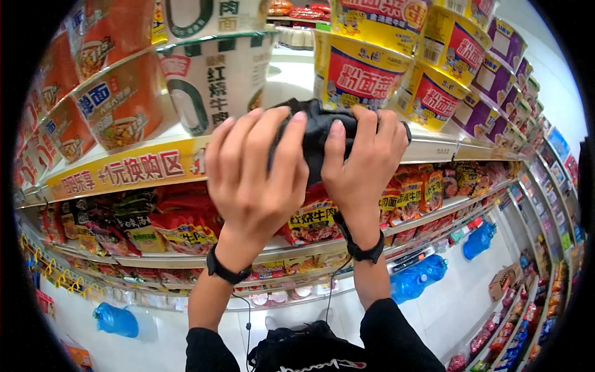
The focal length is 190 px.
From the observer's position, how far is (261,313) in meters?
1.455

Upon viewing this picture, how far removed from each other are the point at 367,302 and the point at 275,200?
1.018ft

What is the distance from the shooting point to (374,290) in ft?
0.952

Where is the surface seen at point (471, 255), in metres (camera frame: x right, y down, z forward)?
(1.718, 0.711, 1.224)

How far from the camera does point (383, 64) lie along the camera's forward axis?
0.167 m

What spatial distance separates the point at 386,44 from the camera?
0.507 ft

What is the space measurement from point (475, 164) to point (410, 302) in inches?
37.16

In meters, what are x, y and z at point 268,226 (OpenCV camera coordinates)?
(-0.032, 0.041, 0.179)

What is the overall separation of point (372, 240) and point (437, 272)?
1.217 metres

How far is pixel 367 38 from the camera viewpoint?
0.157m

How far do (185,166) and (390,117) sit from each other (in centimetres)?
23.7

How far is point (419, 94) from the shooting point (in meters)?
0.241

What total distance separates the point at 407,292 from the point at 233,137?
1308 mm

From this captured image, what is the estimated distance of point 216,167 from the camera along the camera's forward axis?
14.3 cm

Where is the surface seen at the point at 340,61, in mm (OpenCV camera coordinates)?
(46, -145, 186)

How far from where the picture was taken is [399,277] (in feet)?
3.515

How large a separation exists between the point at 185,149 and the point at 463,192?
92.9 centimetres

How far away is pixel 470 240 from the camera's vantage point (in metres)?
1.257
